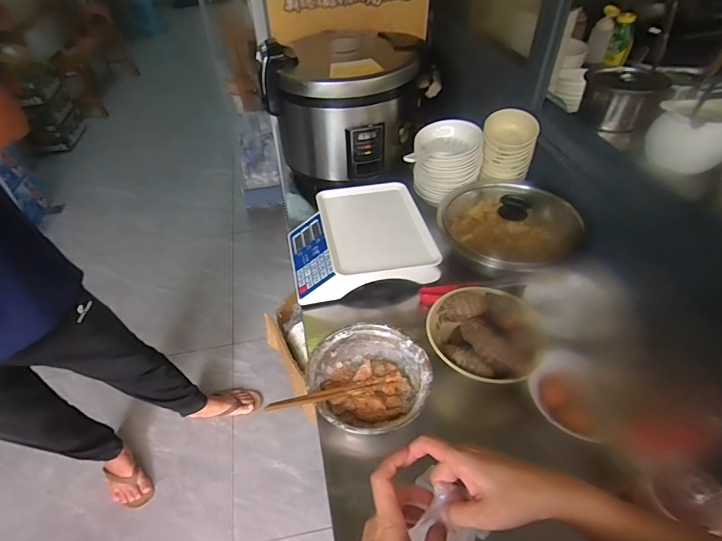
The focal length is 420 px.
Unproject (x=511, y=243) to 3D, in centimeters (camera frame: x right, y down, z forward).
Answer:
(33.8, -6.2, 97.1)

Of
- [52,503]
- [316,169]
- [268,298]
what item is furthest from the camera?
[268,298]

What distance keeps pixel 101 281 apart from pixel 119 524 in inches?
41.07

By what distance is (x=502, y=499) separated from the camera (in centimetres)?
34.9

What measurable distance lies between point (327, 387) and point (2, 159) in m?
2.419

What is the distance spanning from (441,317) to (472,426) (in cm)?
19.3

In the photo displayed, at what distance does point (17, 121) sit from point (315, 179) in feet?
2.132

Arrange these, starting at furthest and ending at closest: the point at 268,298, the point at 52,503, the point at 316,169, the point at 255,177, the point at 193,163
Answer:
the point at 193,163
the point at 255,177
the point at 268,298
the point at 52,503
the point at 316,169

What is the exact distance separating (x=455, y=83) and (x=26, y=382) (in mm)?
1439

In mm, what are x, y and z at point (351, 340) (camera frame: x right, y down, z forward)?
(-19, 129, 766)

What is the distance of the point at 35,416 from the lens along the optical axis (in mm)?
1015

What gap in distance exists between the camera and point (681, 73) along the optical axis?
115.9 centimetres

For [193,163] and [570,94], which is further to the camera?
[193,163]

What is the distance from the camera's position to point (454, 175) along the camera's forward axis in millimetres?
968

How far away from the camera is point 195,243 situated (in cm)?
210.5

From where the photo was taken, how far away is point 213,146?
2.566m

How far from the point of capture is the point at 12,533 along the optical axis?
1.241m

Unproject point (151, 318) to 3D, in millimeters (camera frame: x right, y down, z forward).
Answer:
(-919, 210, 1773)

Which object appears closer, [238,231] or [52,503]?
[52,503]

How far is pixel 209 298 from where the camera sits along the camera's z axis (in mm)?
1935

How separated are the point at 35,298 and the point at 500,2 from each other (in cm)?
133.0

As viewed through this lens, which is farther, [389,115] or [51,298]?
[389,115]

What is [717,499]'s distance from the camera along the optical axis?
0.529 metres
